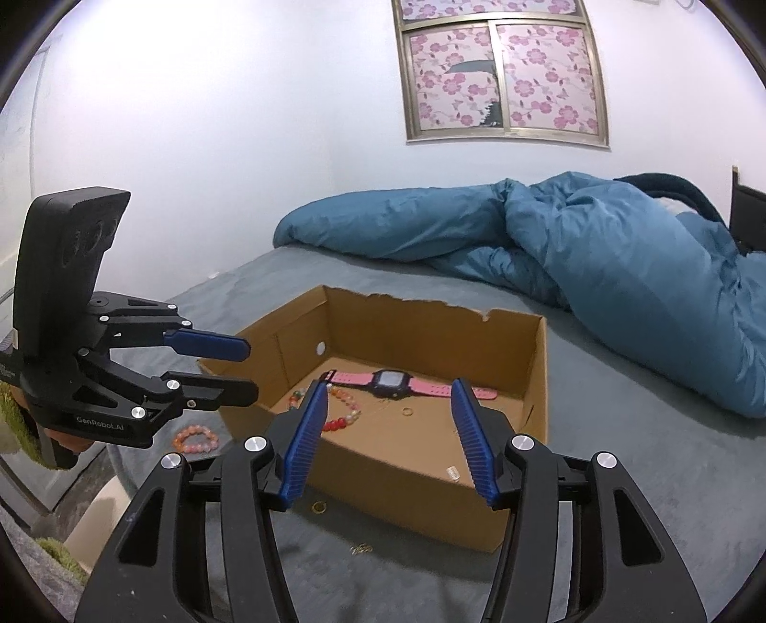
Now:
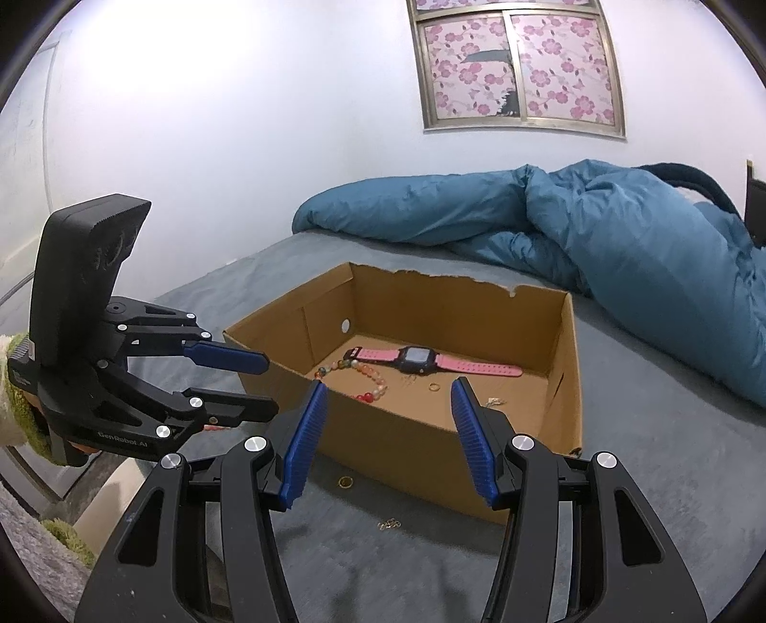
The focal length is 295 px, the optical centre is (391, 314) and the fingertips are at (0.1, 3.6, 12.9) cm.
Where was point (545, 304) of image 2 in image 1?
[518, 328]
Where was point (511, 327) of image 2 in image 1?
[485, 351]
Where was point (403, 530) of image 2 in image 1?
[375, 554]
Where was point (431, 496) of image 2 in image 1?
[401, 523]
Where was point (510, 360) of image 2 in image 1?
[485, 382]
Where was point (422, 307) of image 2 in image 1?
[395, 331]
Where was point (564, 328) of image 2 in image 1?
[537, 353]
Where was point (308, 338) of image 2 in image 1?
[283, 362]
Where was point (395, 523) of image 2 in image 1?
[367, 548]
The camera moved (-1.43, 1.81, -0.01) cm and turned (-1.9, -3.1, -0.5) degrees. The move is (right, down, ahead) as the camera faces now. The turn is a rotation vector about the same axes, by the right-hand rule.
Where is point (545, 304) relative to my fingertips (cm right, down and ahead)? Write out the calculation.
Same point in image 1: (518, 328)
Lens distortion: too large to triangulate
Depth: about 29.9 cm
Right of the camera: about 17.2 cm
Down from the camera: about -1.2 cm
Offset = (right, down, depth) - fingertips = (17.2, -1.2, 29.9) - (0.1, 3.6, 12.9) = (17.1, -4.8, 17.0) cm
Between the fingers? no
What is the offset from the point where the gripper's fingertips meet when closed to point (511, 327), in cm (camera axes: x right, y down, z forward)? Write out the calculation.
Same point in image 1: (485, 351)
Lens distortion: small
Corrected for the turn = (485, 351) rotated by (1.9, 3.1, 0.5) degrees = (502, 343)
Parallax in y = 343 - 327 = 16 px
Pixels from centre = 343 - 314 = 29 px
Depth = (focal length * move down - pixels from centre * move ahead) / parallax = (295 * 1.81 - 29 * (-0.01)) / 16 = (533.95 - (-0.29)) / 16 = 534.24 / 16 = 33.4 cm
Right of the camera: about 14.4 cm
Down from the camera: about 1.5 cm
Offset = (right, down, depth) - fingertips = (14.4, 1.5, 33.4) - (0.1, 3.6, 12.9) = (14.3, -2.1, 20.5) cm
Between the fingers? no
